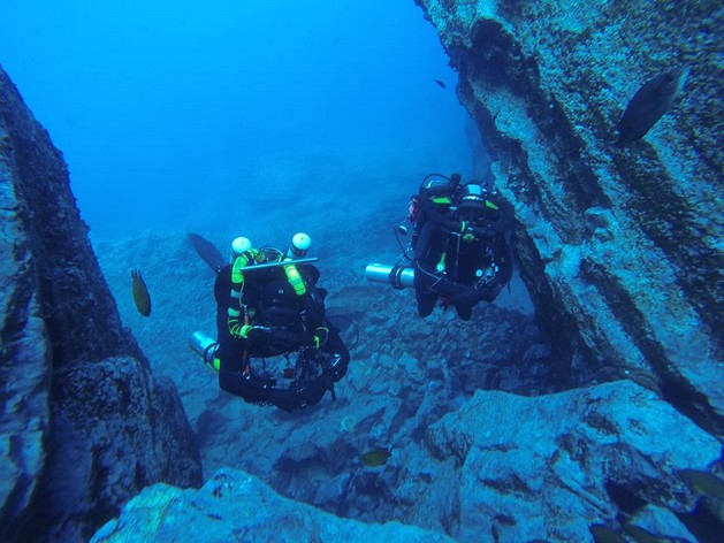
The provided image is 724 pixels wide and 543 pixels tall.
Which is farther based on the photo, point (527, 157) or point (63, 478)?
point (527, 157)

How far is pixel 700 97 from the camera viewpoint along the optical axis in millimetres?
3522

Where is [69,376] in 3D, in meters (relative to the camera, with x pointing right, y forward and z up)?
(-2.13, 2.78, -0.77)

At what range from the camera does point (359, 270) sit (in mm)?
13742

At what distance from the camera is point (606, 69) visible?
4188 mm

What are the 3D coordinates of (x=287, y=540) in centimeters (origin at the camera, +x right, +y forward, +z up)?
(-43, 221, -156)

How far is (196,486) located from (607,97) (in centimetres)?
611

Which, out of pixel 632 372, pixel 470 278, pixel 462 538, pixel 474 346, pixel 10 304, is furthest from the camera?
pixel 474 346

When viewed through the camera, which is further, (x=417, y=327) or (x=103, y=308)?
(x=417, y=327)

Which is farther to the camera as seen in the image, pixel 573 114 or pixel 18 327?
pixel 573 114

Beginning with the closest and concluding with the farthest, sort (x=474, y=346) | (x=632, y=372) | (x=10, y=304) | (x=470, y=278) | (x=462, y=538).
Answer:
1. (x=10, y=304)
2. (x=462, y=538)
3. (x=632, y=372)
4. (x=470, y=278)
5. (x=474, y=346)

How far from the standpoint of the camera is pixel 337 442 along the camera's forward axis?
6370 millimetres

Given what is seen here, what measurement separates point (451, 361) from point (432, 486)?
134 inches

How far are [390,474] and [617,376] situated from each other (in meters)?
2.94

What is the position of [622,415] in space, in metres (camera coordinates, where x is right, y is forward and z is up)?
(2.28, 3.35, -1.27)

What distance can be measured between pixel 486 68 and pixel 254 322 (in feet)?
18.7

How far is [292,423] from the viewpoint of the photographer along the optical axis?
7.63 metres

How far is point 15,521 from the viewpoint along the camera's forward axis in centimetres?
185

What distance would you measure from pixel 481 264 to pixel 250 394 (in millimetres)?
3322

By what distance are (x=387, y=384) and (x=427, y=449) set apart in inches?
111

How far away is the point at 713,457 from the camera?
9.90ft

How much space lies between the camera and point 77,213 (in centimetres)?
480

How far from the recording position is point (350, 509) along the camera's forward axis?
5.08m
